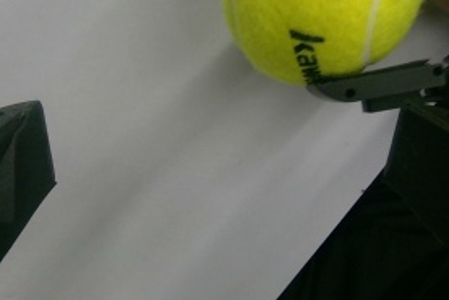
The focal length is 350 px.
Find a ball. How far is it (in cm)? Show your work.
Position in the image: (323, 7)
Endpoints: (224, 13), (415, 13)
Apparent size = 415 - 224 = 191 px
True size ≈ 6.2 cm
Distance = focal length * true size / apparent size = 350 * 6.2 / 191 = 11.4 cm
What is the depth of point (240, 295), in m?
0.197
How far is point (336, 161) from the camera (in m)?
0.205
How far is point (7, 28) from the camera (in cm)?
16.3
